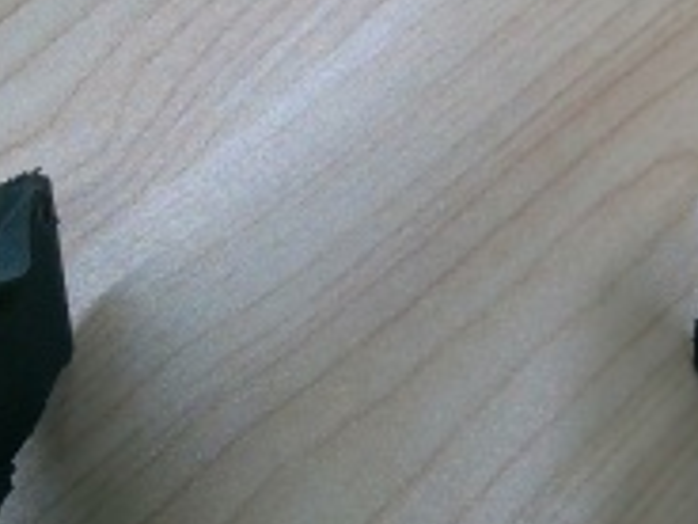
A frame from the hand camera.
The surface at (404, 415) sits 0.098 m from the camera.
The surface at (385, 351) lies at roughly 0.101 m from the camera.
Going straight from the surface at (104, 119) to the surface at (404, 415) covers 0.058 m.
